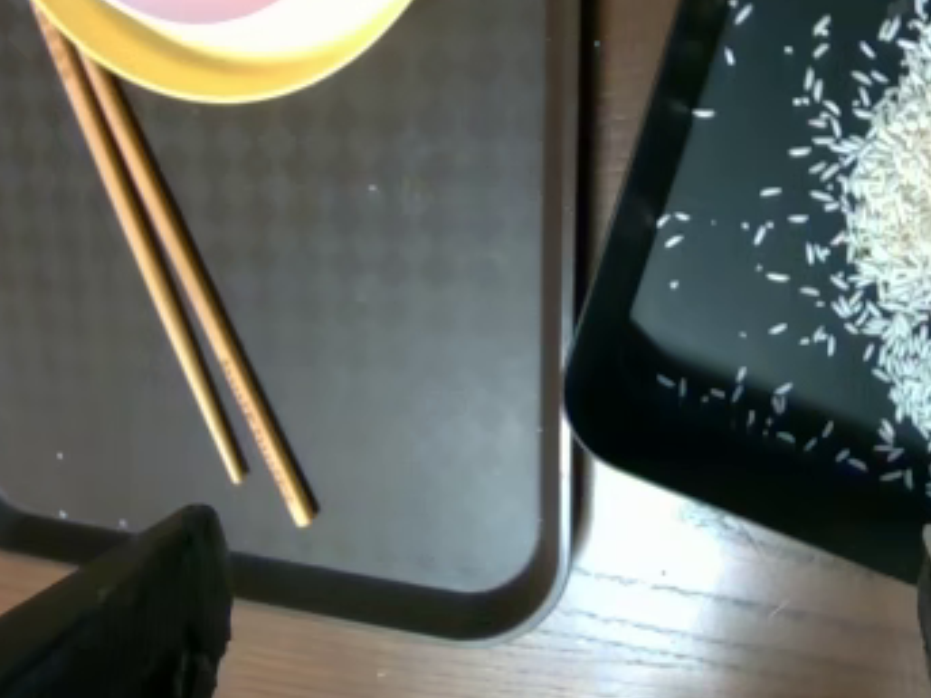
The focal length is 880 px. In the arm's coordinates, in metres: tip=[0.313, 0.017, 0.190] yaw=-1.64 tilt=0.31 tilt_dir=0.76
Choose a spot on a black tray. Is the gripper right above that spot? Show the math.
Black tray: pixel (745, 457)
Going straight down, the gripper lands at: (712, 243)
Error right in the picture ≈ 0.014 m
Error up in the picture ≈ -0.073 m
Picture right, in the arm's axes = (cos(yaw), sin(yaw)) = (cos(-1.64), sin(-1.64)) = (-0.069, -0.998)
Picture up, in the arm's axes = (-sin(yaw), cos(yaw)) = (0.998, -0.069)
Move = error right · picture right + error up · picture up = 0.014 · (-0.069, -0.998) + (-0.073) · (0.998, -0.069) = (-0.074, -0.009) m
New position = tip + move = (0.313, 0.017) + (-0.074, -0.009) = (0.239, 0.008) m
Length of the move = √((-0.074)² + (-0.009)²) = 0.075 m
Lined up (within 0.02 m)? 0.075 ≥ 0.02, so no
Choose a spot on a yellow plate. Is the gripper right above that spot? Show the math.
Yellow plate: pixel (202, 77)
Going straight down, the gripper lands at: (712, 243)
Error right in the picture ≈ -0.176 m
Error up in the picture ≈ 0.051 m
Picture right, in the arm's axes = (cos(yaw), sin(yaw)) = (cos(-1.64), sin(-1.64)) = (-0.069, -0.998)
Picture up, in the arm's axes = (-sin(yaw), cos(yaw)) = (0.998, -0.069)
Move = error right · picture right + error up · picture up = -0.176 · (-0.069, -0.998) + 0.051 · (0.998, -0.069) = (0.063, 0.172) m
New position = tip + move = (0.313, 0.017) + (0.063, 0.172) = (0.376, 0.189) m
Length of the move = √(0.063² + 0.172²) = 0.183 m
Lined up (within 0.02 m)? 0.183 ≥ 0.02, so no
